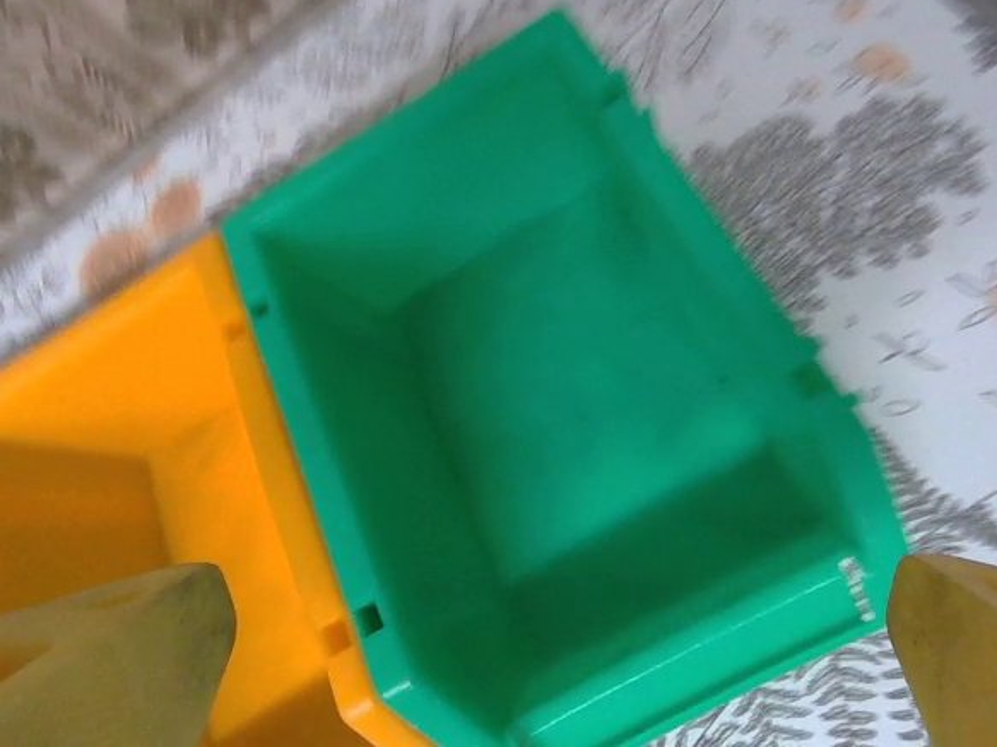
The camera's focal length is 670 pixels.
Input: What left-right shift would put the TCP in line with the orange-yellow bin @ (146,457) in cm? Return JSON. Count right as positive.
Output: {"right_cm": -16.8}
Input: how far in front of the tool tip is the orange-yellow bin, along the approach
[cm] Return JSON.
Output: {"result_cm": 15.8}
